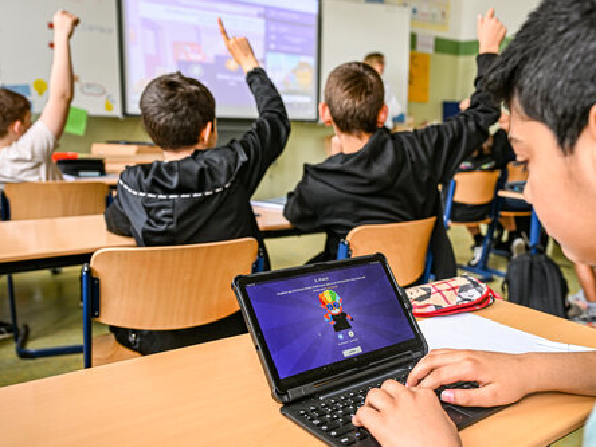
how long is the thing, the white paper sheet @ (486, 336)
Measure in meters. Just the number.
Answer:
0.28
